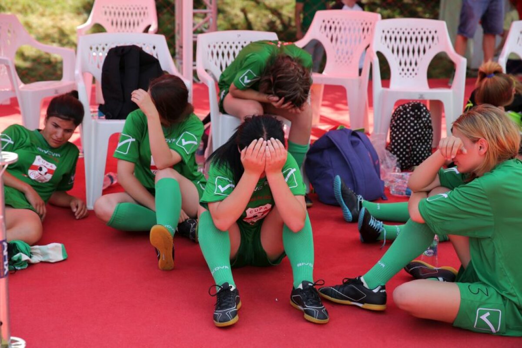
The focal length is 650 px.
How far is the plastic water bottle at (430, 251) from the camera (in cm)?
269.5
